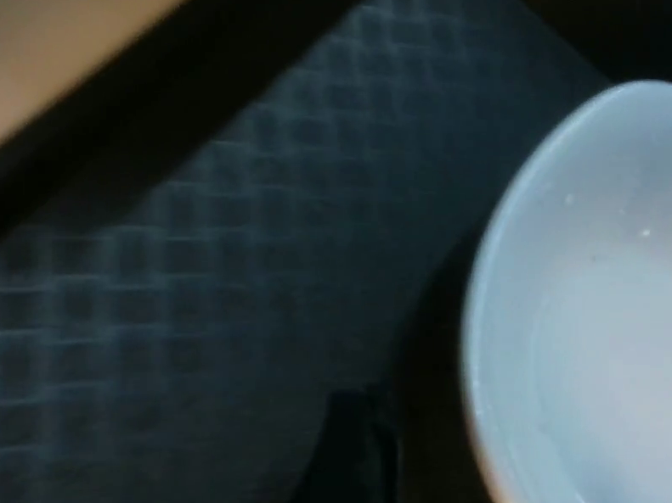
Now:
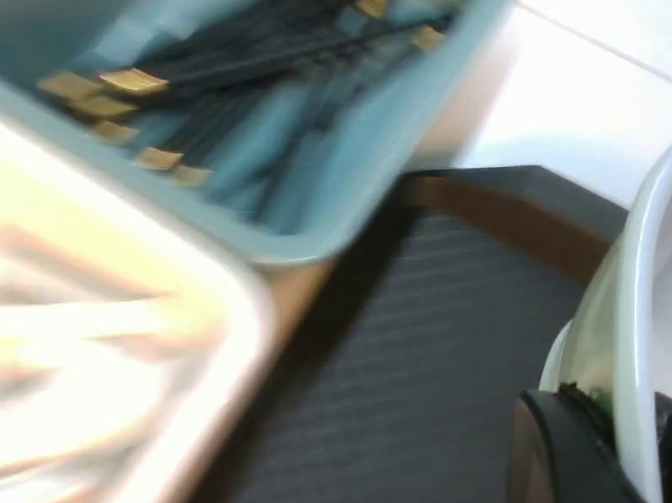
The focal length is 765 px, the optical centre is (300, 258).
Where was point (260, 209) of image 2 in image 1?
out of view
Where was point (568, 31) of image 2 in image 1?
out of view
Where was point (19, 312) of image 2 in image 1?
out of view
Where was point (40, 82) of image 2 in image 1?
out of view
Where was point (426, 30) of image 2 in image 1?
out of view
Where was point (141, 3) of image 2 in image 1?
out of view
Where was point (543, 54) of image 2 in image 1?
out of view
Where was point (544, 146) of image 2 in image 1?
out of view
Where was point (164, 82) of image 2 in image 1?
out of view
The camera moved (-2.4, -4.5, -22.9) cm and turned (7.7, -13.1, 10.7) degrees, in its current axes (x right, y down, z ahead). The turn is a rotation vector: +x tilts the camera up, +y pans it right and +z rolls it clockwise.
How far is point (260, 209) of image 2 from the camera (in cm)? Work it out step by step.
Same point in image 1: out of view, so can't triangulate
Estimated depth: about 44.7 cm
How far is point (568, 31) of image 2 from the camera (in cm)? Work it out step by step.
Same point in image 1: out of view, so can't triangulate
Estimated depth: about 54.1 cm
